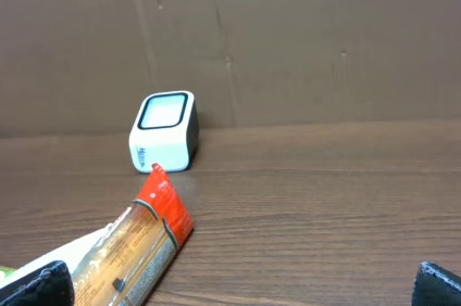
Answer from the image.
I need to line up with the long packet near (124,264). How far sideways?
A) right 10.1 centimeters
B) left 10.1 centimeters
B
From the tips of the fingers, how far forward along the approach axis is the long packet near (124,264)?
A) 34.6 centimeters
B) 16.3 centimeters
B
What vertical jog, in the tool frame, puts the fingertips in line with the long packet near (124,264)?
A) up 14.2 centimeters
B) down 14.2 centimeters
B
